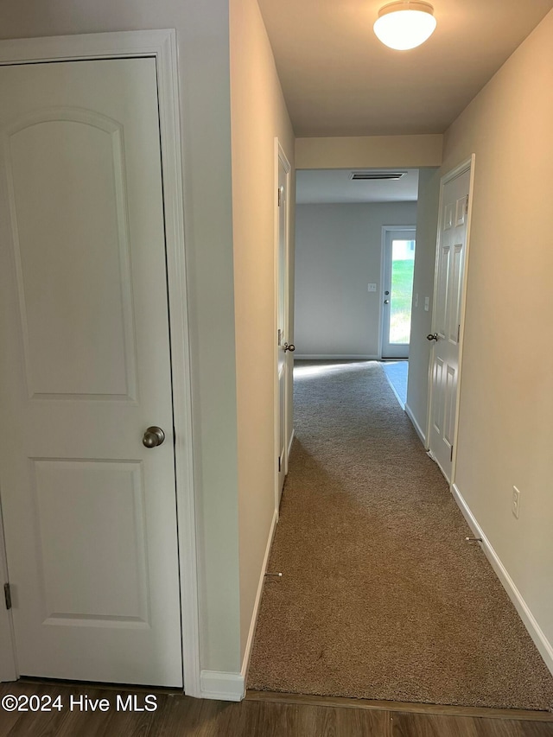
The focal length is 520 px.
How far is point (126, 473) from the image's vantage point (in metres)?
1.68

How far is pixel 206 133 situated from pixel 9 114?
1.97 ft

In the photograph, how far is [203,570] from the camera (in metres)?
1.70

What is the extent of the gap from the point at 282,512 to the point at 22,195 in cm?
220

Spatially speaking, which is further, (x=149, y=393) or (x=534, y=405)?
(x=534, y=405)

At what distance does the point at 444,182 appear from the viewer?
12.0 feet

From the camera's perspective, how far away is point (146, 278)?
1.55 meters

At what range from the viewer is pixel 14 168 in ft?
5.09

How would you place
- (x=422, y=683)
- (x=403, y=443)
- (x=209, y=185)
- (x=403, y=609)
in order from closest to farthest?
(x=209, y=185), (x=422, y=683), (x=403, y=609), (x=403, y=443)

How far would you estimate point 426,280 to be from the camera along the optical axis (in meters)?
4.26

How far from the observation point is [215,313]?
5.05 ft

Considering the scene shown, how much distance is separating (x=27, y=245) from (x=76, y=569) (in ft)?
3.52

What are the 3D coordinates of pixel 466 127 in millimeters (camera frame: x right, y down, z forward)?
(1136, -1444, 3107)

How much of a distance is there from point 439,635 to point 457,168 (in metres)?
2.64

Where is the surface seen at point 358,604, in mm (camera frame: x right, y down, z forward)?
(354, 1023, 2248)

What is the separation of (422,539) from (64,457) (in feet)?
6.35

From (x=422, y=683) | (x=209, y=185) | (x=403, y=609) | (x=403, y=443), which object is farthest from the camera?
(x=403, y=443)

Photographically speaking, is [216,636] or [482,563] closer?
[216,636]

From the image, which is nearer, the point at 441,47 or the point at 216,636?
the point at 216,636

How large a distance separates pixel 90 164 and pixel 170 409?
76 cm

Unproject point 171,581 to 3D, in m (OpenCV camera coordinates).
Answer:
(-0.35, 0.71, 1.72)

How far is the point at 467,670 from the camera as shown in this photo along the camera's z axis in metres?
1.87

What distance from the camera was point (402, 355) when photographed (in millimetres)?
8102
